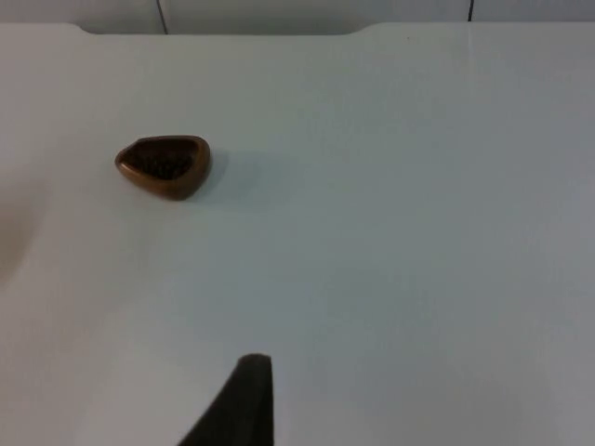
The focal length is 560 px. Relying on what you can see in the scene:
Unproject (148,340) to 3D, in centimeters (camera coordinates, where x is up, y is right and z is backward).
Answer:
(-8.0, -11.6, -44.7)

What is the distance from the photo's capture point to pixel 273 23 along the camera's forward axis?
739mm

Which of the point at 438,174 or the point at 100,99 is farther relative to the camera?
the point at 100,99

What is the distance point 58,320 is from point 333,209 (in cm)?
25.2

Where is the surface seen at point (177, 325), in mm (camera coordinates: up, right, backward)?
(-69, -95, -453)

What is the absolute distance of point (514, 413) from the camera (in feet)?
1.268

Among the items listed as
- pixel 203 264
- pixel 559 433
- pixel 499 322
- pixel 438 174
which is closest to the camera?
pixel 559 433

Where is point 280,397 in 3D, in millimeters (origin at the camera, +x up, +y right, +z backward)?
(-113, -12, -407)

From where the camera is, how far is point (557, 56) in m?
0.645

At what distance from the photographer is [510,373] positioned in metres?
0.405

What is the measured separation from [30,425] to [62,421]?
0.024m

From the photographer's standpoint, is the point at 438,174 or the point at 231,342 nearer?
the point at 231,342

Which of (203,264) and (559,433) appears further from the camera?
(203,264)

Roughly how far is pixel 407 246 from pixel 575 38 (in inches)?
14.87

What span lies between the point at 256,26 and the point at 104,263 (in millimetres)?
403

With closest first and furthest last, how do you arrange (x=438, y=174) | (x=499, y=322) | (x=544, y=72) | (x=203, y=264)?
(x=499, y=322) → (x=203, y=264) → (x=438, y=174) → (x=544, y=72)

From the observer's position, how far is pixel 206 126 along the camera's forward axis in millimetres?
613

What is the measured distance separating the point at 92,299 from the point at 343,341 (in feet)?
0.697

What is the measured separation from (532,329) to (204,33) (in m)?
0.565

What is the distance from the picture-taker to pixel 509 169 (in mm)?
535

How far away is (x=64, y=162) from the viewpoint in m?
0.593

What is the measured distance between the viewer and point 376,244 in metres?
0.489

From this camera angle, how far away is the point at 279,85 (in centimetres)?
65.1
